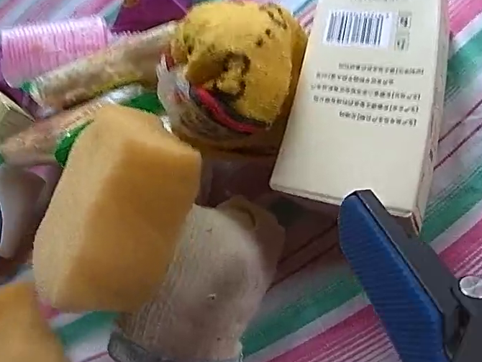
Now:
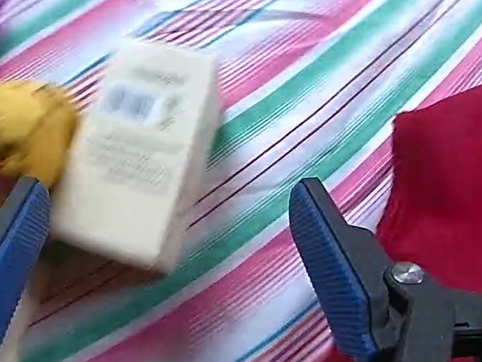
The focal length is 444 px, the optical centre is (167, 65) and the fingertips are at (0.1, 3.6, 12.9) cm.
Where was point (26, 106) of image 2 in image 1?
[245, 16]
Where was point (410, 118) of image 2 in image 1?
out of view
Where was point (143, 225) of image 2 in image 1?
[392, 164]
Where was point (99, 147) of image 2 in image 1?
[327, 82]
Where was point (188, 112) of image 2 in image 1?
[426, 30]
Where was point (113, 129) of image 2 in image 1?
[341, 59]
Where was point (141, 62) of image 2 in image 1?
out of view
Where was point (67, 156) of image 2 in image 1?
[295, 88]
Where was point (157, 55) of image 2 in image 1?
out of view
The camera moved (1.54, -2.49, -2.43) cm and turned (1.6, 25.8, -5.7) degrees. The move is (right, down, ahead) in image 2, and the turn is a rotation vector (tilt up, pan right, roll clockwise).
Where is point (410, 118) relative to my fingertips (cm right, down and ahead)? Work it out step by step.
In image 1: out of view, so can't triangulate
Estimated depth ≈ 20.0 cm
Right of the camera ≈ 12.4 cm
Down from the camera ≈ 2.7 cm
Offset = (right, down, depth) − fingertips = (12.4, 2.7, 20.0) − (0.1, 3.6, 12.9) = (12.3, -0.9, 7.1) cm
Between the fingers? no
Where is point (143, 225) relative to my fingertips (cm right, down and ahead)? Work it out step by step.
In image 1: (392, 164)
Lens distortion: large, but it mostly cancels out here
Without the rotation = (392, 164) rotated by (-1.6, -25.8, 5.7) degrees = (166, 177)
Shift in y = 177 − 225 = -48 px
Pixels from centre = 177 − 65 = 112 px
Depth = (focal length × move down − pixels from centre × move ahead) / shift = (444 × (-2.49) − 112 × (-2.43)) / (-48) = (-1105.56 − (-272.16)) / (-48) = -833.4 / (-48) = 17.4 cm
Right of the camera ≈ -1.0 cm
Down from the camera ≈ 6.6 cm
Offset = (right, down, depth) − fingertips = (-1.0, 6.6, 17.4) − (0.1, 3.6, 12.9) = (-1.1, 3.0, 4.5) cm
Between the fingers? no
